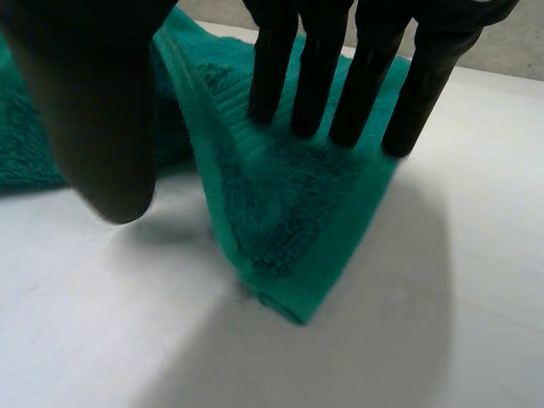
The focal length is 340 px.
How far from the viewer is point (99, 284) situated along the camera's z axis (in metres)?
0.14

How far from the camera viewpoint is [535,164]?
226 mm

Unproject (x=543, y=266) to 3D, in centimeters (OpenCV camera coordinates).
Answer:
(12.9, 3.1, 15.6)

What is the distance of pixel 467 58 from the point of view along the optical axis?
1.711 ft

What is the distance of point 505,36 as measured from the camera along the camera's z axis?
19.29 inches

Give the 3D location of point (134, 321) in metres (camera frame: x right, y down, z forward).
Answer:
(-0.051, 0.046, 0.127)

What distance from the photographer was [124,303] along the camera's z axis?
0.436 feet

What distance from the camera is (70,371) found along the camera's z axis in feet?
0.37

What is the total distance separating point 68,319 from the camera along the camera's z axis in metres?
0.13

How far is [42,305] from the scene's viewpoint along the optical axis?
131mm

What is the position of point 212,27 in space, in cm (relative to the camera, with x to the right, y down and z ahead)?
(-10.9, -33.9, 64.9)

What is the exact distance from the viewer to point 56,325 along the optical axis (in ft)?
0.41
